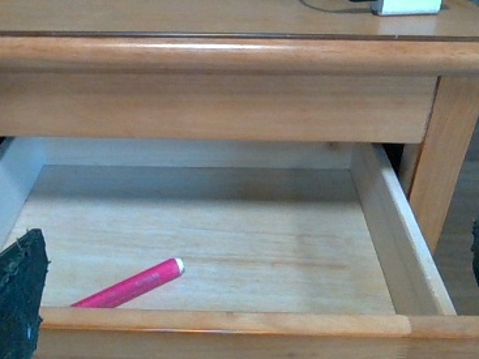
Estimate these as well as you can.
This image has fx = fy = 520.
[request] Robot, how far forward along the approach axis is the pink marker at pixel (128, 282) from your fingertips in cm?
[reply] 22.2 centimeters
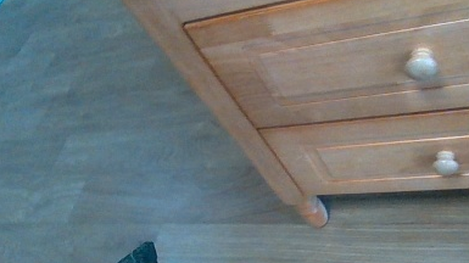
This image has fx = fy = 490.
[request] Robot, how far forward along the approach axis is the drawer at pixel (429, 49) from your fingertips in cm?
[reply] 30.1 centimeters
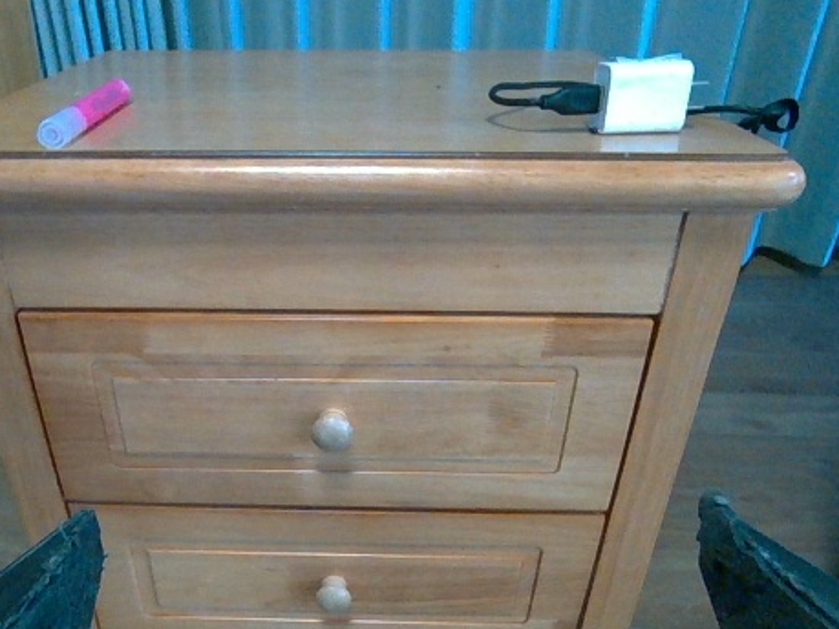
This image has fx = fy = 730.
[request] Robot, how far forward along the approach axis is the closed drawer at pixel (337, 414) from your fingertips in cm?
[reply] 30.2 centimeters
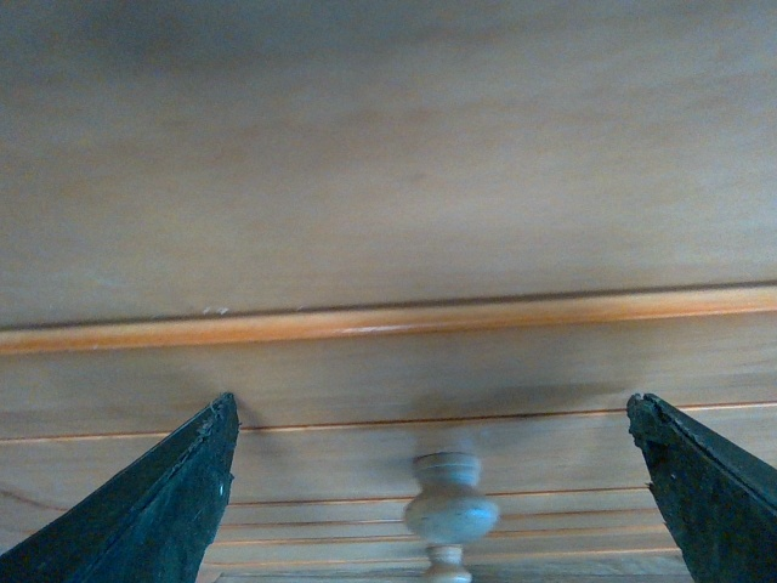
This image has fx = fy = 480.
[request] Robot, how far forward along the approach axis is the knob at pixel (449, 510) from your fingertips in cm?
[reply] 0.8 centimeters
